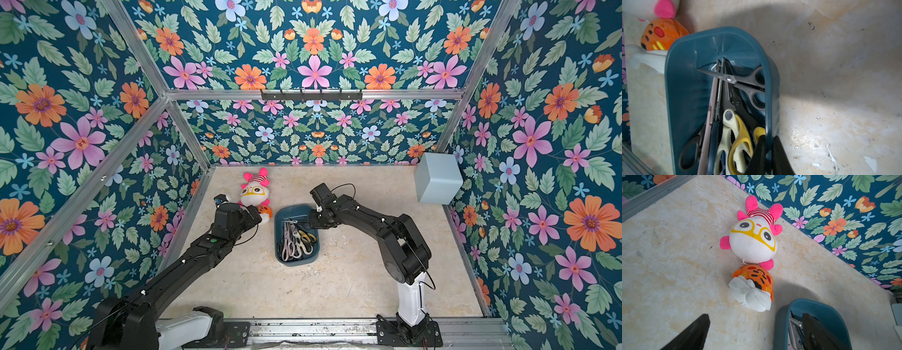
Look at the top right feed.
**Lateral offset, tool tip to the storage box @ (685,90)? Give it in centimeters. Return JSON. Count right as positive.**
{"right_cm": -12.2}

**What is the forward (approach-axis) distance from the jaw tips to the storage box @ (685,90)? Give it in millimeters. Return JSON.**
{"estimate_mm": 70}

